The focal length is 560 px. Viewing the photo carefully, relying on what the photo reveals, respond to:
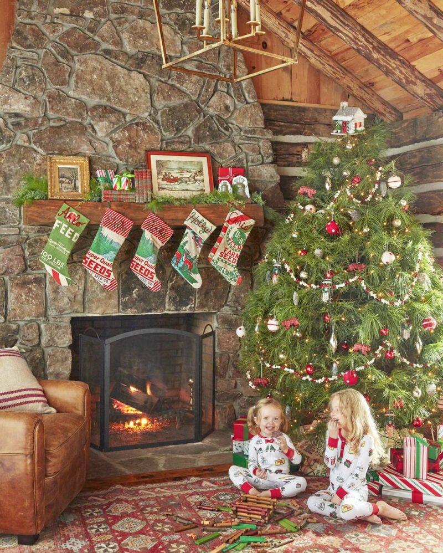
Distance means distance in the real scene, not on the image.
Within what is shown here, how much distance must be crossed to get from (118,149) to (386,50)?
6.37 feet

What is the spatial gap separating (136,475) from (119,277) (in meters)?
1.30

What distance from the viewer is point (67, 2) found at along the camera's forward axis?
3.71m

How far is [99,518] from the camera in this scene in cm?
275

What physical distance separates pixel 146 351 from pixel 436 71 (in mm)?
2777

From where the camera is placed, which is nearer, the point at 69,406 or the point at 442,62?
the point at 69,406

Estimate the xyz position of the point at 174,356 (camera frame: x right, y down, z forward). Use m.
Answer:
(-0.34, 0.59, 4.14)

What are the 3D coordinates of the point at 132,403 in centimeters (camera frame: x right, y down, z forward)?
(-64, 91, 403)

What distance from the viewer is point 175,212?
145 inches

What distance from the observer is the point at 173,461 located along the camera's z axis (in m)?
3.58

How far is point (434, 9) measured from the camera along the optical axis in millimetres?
3248

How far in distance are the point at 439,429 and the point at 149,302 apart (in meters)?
2.05

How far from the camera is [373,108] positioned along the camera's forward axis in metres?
4.50

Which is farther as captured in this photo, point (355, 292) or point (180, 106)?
point (180, 106)

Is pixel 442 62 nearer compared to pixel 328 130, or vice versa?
pixel 442 62

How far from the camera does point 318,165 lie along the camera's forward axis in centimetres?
361

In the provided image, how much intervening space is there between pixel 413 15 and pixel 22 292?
2941mm

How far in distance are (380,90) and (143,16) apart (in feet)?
6.13

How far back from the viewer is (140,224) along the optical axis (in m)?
3.65

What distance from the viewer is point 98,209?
3539 mm

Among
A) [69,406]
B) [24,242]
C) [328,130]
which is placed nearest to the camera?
[69,406]

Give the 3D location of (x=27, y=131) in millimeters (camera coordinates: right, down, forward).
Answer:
(-1250, -936, 3629)

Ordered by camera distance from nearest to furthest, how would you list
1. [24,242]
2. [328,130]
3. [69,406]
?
[69,406], [24,242], [328,130]
